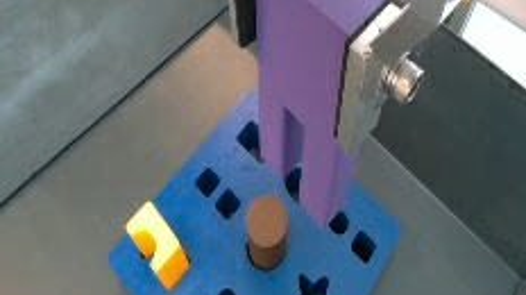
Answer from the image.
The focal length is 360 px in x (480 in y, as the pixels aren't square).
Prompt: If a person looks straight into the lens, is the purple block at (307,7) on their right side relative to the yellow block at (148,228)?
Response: No

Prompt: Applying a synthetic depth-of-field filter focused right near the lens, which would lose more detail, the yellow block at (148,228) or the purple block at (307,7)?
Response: The yellow block

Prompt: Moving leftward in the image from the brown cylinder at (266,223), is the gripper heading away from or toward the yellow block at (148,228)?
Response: Toward

